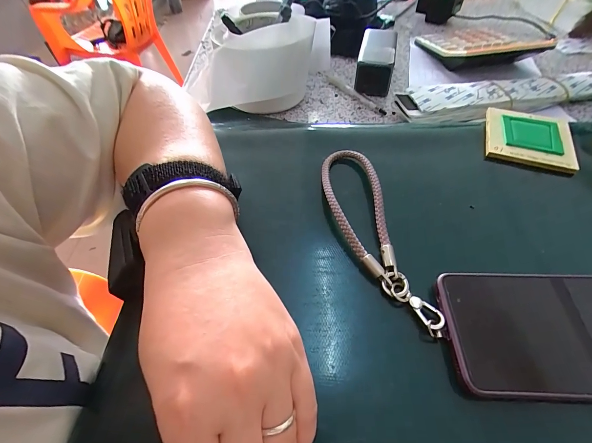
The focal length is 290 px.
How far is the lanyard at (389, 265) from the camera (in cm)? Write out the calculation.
Edges: (343, 150), (431, 336)
Real span ≈ 17.8 cm
Span in the image = sqrt((431 - 343)^2 + (336 - 150)^2) = 206 px
Depth = focal length * real span / span in the image = 290 * 17.8 / 206 = 25.1 cm
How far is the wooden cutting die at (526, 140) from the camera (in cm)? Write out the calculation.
Edges: (485, 133), (574, 147)
Real span ≈ 9.7 cm
Span in the image = sqrt((574 - 485)^2 + (147 - 133)^2) = 90 px
Depth = focal length * real span / span in the image = 290 * 9.7 / 90 = 31.3 cm
